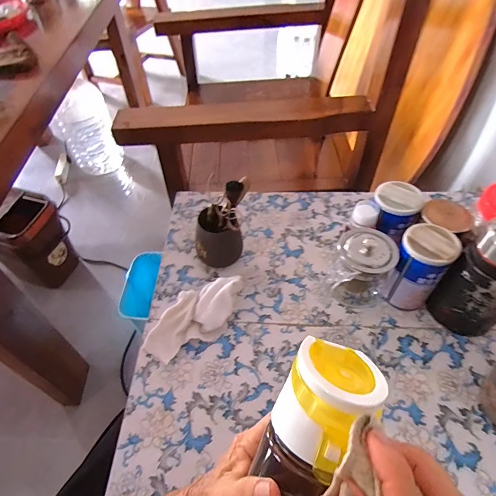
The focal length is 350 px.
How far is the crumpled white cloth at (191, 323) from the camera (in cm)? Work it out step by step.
Edge pixels: (237, 275), (162, 362)
Physical size ≈ 16.7 cm
Size in pixels = √((237 - 162)² + (362 - 275)²) = 115 px
Depth = focal length · physical size / size in pixels = 350 · 16.7 / 115 = 50.8 cm
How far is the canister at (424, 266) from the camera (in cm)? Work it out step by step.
Edge pixels: (444, 228), (389, 303)
Physical size ≈ 13.1 cm
Size in pixels = √((444 - 389)² + (303 - 228)²) = 93 px
Depth = focal length · physical size / size in pixels = 350 · 13.1 / 93 = 49.3 cm
